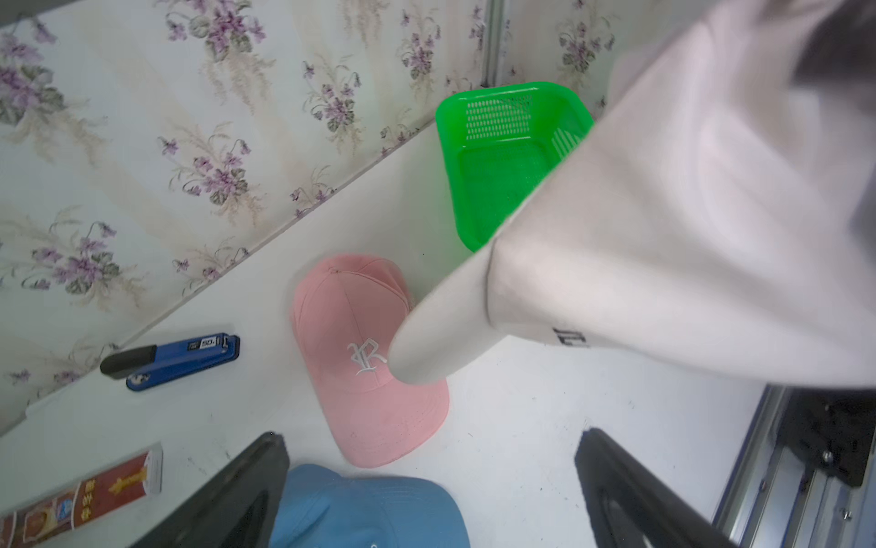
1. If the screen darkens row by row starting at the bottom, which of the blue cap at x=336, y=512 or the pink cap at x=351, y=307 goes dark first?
The blue cap.
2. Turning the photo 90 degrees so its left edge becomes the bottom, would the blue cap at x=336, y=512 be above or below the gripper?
Below.
